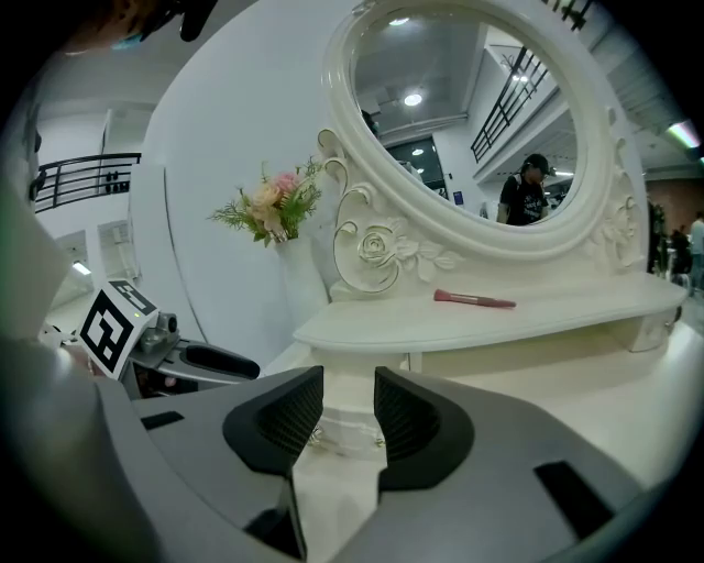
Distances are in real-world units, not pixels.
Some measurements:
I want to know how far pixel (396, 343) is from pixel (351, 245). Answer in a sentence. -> The 3D distance between pixel (396, 343) and pixel (351, 245) comes to 18.7 centimetres.
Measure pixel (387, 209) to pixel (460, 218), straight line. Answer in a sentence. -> The actual distance between pixel (387, 209) and pixel (460, 218) is close to 10.9 centimetres.
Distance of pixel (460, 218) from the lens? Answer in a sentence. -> The range from the camera to pixel (460, 218) is 19.9 centimetres.
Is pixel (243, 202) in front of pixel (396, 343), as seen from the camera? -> No
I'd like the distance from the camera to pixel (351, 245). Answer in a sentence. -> Pixel (351, 245) appears at a camera distance of 29.2 centimetres.
